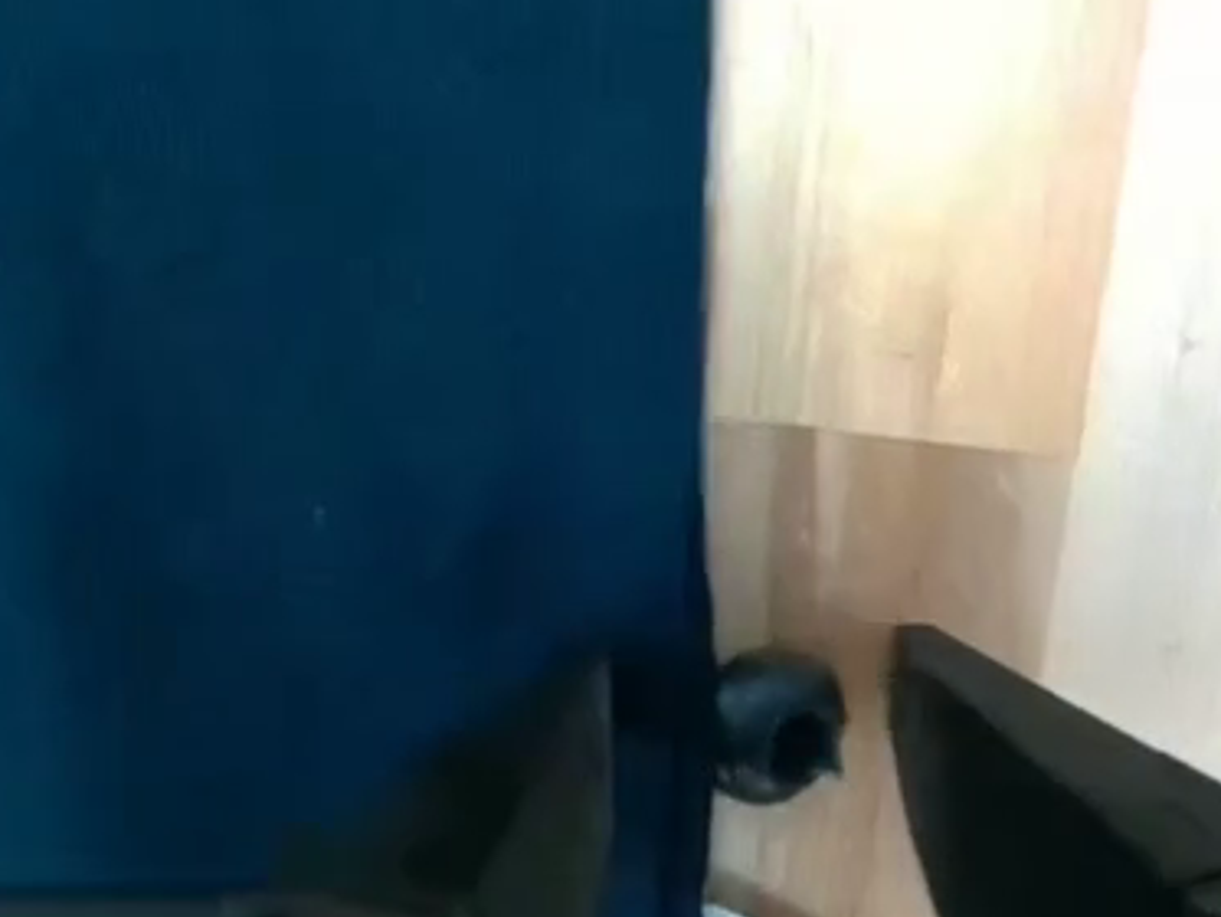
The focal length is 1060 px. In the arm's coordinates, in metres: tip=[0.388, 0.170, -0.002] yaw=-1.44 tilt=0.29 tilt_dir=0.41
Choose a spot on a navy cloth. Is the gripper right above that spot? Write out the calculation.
Navy cloth: at (148, 352)
Where the gripper would land: (744, 676)
Error right in the picture ≈ -0.059 m
Error up in the picture ≈ 0.034 m
Picture right, in the arm's axes = (cos(yaw), sin(yaw)) = (cos(-1.44), sin(-1.44)) = (0.130, -0.991)
Picture up, in the arm's axes = (-sin(yaw), cos(yaw)) = (0.991, 0.130)
Move = error right * picture right + error up * picture up = -0.059 * (0.130, -0.991) + 0.034 * (0.991, 0.130) = (0.026, 0.063) m
Target = tip + move = (0.388, 0.170) + (0.026, 0.063) = (0.414, 0.233) m
Length of the move = sqrt(0.026^2 + 0.063^2) = 0.068 m
Lined up (within 0.02 m)? 0.068 >= 0.02, so no
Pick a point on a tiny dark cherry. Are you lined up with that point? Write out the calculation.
Tiny dark cherry: at (774, 722)
Where the gripper would land: (744, 676)
Error right in the picture ≈ 0.003 m
Error up in the picture ≈ -0.002 m
Picture right, in the arm's axes = (cos(yaw), sin(yaw)) = (cos(-1.44), sin(-1.44)) = (0.130, -0.991)
Picture up, in the arm's axes = (-sin(yaw), cos(yaw)) = (0.991, 0.130)
Move = error right * picture right + error up * picture up = 0.003 * (0.130, -0.991) + (-0.002) * (0.991, 0.130) = (-0.002, -0.003) m
Target = tip + move = (0.388, 0.170) + (-0.002, -0.003) = (0.386, 0.167) m
Length of the move = sqrt((-0.002)^2 + (-0.003)^2) = 0.004 m
Lined up (within 0.02 m)? 0.004 < 0.02, so yes
